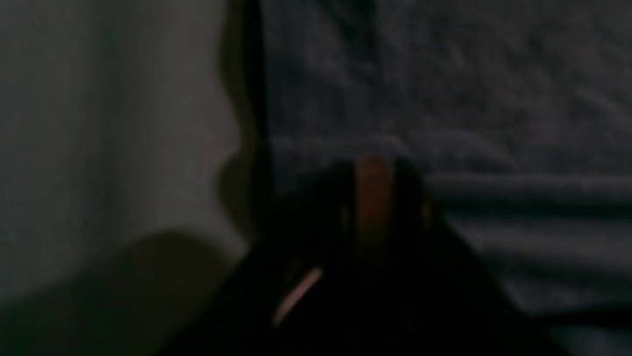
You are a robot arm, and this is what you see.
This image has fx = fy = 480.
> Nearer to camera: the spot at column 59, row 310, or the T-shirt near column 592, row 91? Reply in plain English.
When the spot at column 59, row 310 and the T-shirt near column 592, row 91 are compared by distance to the camera, the closer is the spot at column 59, row 310.
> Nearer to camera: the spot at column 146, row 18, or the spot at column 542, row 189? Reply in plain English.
When the spot at column 146, row 18 and the spot at column 542, row 189 are compared by distance to the camera, the closer is the spot at column 542, row 189.
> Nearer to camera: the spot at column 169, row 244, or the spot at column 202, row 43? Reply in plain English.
When the spot at column 169, row 244 and the spot at column 202, row 43 are compared by distance to the camera, the closer is the spot at column 169, row 244.
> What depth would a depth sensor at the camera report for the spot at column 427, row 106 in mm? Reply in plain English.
From where the picture was taken, the spot at column 427, row 106 is about 170 mm away.
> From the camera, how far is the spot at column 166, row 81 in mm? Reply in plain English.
In camera coordinates, the spot at column 166, row 81 has a depth of 174 mm.
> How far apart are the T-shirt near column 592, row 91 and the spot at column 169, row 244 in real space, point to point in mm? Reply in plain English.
In the real scene, the T-shirt near column 592, row 91 and the spot at column 169, row 244 are separated by 159 mm, point to point.
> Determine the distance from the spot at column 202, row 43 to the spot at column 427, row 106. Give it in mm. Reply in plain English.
The distance of the spot at column 202, row 43 from the spot at column 427, row 106 is about 82 mm.
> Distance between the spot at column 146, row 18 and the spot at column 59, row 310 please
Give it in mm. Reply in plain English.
The real-world distance between the spot at column 146, row 18 and the spot at column 59, row 310 is approximately 102 mm.
